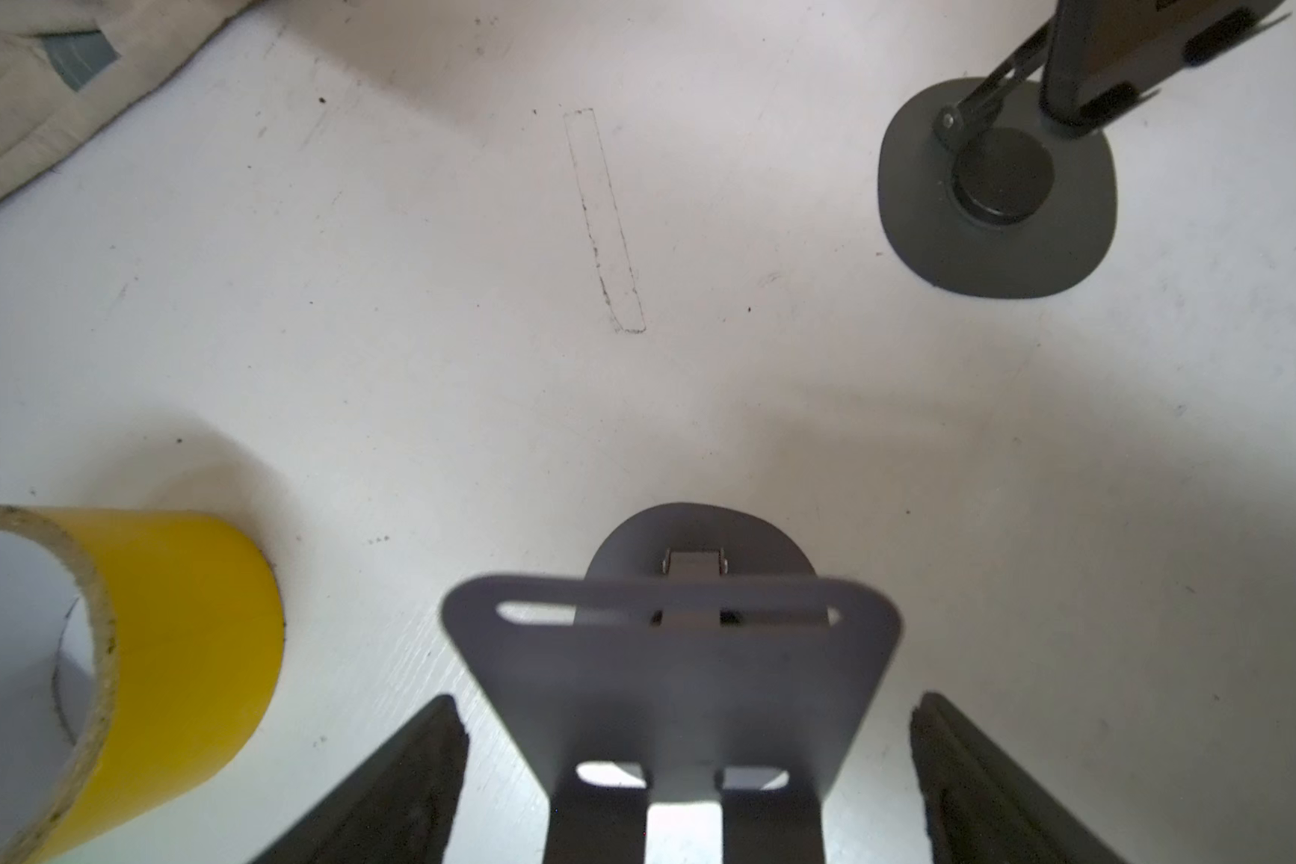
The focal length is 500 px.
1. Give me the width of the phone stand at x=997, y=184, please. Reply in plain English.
The span of the phone stand at x=997, y=184 from edge to edge is 87 mm.
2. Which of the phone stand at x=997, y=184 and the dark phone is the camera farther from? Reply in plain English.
Comparing the dark phone and the phone stand at x=997, y=184, the more distant object is the phone stand.
